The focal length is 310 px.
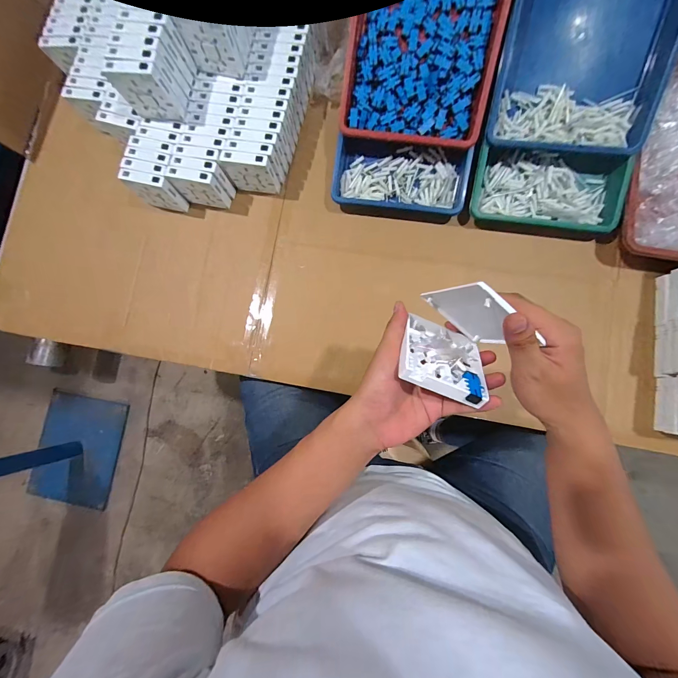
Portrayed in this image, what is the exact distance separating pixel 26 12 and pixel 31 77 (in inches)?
4.32

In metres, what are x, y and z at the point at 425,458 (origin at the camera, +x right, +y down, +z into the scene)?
(0.169, 0.233, 0.600)

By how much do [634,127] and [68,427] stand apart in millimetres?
2054

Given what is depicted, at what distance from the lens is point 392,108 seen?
53.3 centimetres

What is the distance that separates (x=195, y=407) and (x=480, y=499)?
3.990ft

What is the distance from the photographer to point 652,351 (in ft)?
1.69

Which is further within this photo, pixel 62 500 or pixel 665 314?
pixel 62 500

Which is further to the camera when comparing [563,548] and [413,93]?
[413,93]

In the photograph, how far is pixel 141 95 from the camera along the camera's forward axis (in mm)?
509

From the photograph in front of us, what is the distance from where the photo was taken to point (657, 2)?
448mm

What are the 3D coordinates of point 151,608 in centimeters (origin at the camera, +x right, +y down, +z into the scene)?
(-15.1, 21.6, 24.6)

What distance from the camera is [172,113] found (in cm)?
54.5

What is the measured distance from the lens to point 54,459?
4.334 feet

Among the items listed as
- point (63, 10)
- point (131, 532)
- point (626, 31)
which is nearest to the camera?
point (626, 31)

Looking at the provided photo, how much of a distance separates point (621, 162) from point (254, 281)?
2.172ft

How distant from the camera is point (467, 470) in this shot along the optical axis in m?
0.52

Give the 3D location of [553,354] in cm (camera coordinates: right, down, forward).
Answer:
(17.9, 1.3, 25.5)

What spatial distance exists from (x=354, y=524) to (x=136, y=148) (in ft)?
2.30

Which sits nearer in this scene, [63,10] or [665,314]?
[665,314]

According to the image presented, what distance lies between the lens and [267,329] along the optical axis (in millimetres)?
590

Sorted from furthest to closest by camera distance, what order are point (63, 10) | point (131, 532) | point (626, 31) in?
point (131, 532), point (63, 10), point (626, 31)

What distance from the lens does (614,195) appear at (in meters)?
0.52

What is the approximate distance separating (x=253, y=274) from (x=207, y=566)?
0.47 metres
